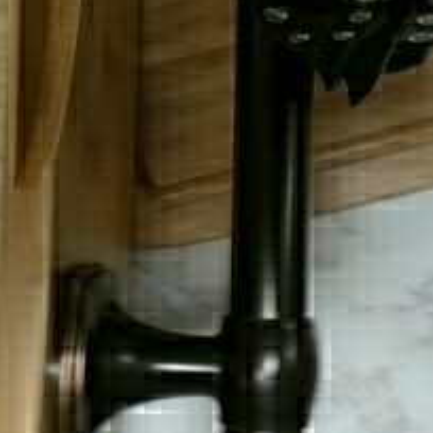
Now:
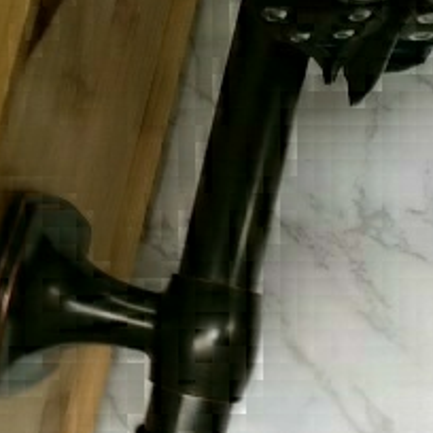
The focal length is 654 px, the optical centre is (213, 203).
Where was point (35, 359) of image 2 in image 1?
moved
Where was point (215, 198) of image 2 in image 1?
moved
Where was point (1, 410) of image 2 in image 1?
out of view
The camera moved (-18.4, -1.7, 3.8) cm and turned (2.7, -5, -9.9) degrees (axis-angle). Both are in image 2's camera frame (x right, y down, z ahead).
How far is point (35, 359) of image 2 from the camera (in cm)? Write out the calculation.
In image 1: it moved, so can't triangulate
Estimated depth ≈ 15.5 cm
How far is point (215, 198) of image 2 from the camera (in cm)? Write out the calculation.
In image 1: it moved, so can't triangulate
Estimated depth ≈ 15.5 cm
